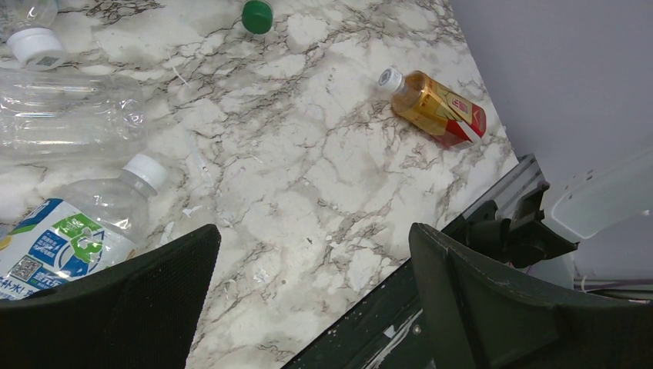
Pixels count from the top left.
Operator: Suppose someone stood far beyond both objects, looking straight back toward the camera. Which would be nearer to them, the white cap @ (35, 44) or the bottle @ (438, 111)?
Robot: the bottle
Operator: Which way should the wrist shift in the image, right or left, to go from hovering above the bottle @ (438, 111) to hovering above the white cap @ (35, 44)?
Robot: left
Operator: Would the white cap @ (35, 44) take up less of the picture if it were relocated to the bottle @ (438, 111)'s position?
Robot: yes
Operator: If a tool sweeps the bottle @ (438, 111) leftward in the camera image, does the bottle @ (438, 111) get closer to the white cap @ (35, 44)?
Robot: yes
